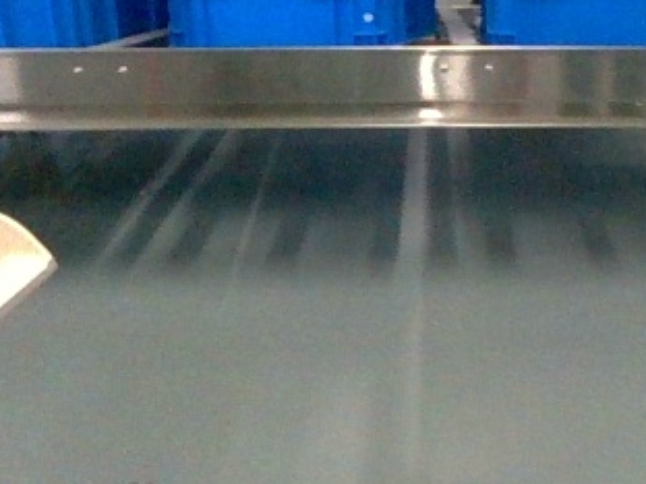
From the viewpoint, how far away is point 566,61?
1.07 meters

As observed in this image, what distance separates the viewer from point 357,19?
1.17m

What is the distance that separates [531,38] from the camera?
1.13 meters

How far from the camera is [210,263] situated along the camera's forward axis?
4.631 feet

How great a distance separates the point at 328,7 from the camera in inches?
46.13

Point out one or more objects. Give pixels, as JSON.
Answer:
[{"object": "rail", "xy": [408, 85]}]
